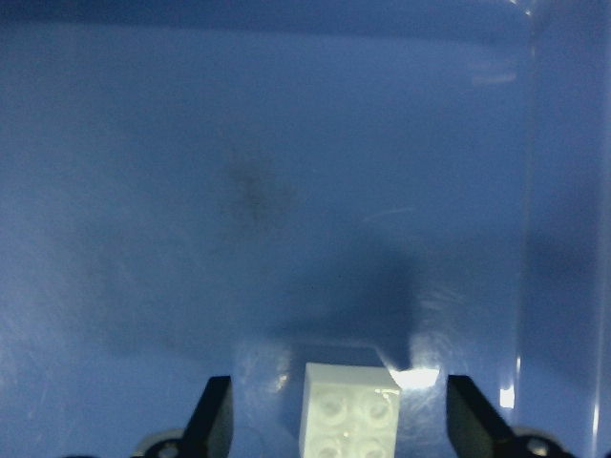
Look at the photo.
is pixel (415, 436) more distant from the lens than the spot at (349, 414)
Answer: yes
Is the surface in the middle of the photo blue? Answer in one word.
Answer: Yes
Camera-to-pixel (418, 297) range (centimeters)?
Answer: ~17.1 cm
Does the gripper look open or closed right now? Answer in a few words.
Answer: It is open.
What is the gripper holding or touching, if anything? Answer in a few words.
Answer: Nothing, as far as visible.
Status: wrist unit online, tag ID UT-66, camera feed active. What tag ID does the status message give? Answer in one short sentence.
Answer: The tag ID is UT-66.
